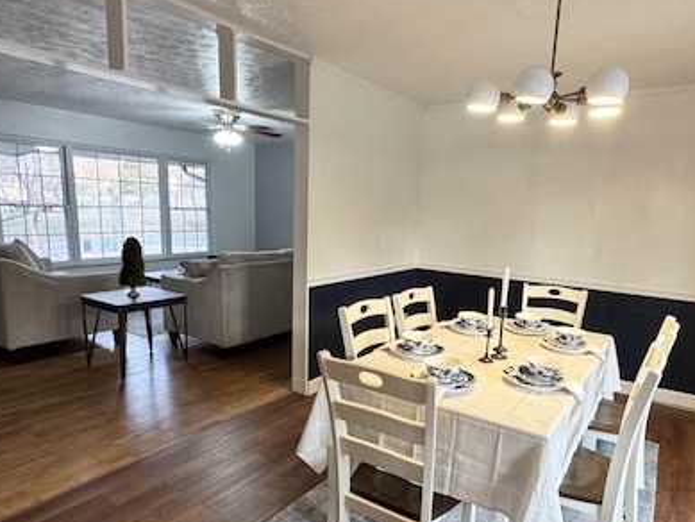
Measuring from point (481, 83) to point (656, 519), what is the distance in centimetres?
226

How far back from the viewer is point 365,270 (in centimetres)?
415

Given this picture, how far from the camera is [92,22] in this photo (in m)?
3.21

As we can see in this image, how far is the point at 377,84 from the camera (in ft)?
13.1

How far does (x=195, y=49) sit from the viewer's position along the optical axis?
3.67m

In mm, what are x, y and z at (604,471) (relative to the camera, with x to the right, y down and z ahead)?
(1036, 841, 1713)

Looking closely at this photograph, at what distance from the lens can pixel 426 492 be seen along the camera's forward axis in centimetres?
142

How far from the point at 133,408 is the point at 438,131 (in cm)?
347

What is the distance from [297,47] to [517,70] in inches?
59.0

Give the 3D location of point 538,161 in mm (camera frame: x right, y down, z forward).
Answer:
(1678, -850, 3944)

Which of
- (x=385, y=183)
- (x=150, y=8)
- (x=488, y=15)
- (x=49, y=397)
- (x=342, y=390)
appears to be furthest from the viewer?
(x=385, y=183)

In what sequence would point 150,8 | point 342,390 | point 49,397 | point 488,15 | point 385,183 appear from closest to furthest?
point 342,390 < point 488,15 < point 150,8 < point 49,397 < point 385,183

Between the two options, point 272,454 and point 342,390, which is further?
point 272,454

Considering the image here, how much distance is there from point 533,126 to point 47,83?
4532 mm

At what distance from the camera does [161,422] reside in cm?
315

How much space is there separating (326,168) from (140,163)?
4519 millimetres

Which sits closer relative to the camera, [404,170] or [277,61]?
[277,61]

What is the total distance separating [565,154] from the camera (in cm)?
380

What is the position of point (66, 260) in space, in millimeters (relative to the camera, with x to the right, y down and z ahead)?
(-3539, 22, 6552)

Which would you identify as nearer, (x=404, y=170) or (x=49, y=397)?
(x=49, y=397)

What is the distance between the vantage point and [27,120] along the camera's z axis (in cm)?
601

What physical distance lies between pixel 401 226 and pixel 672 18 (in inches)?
105

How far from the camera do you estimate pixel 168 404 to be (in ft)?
11.2
